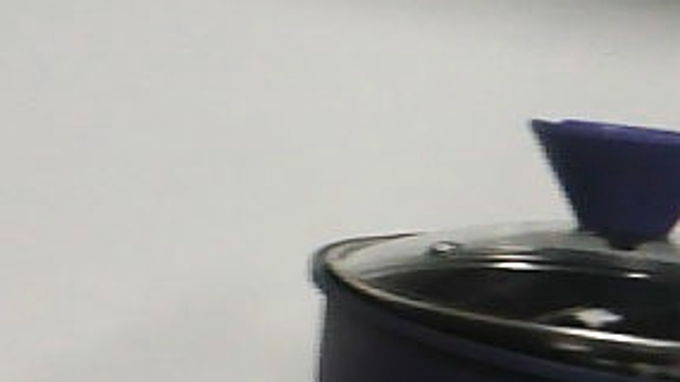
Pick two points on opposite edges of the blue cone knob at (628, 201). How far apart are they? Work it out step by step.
Actual span: about 3.4 cm
Opposite edges: (624, 247), (637, 126)
Span in pixels = sqrt((637 - 624)^2 + (247 - 126)^2) = 122 px
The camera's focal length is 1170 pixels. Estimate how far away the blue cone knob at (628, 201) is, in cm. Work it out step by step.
Distance from the camera = focal length * actual span / span in pixels = 1170 * 3.4 / 122 = 32.6 cm
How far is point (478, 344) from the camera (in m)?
0.285
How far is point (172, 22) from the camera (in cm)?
51.3
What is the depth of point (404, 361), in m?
0.300
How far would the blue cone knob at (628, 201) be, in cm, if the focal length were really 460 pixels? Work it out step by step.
Distance from the camera = focal length * actual span / span in pixels = 460 * 3.4 / 122 = 12.8 cm
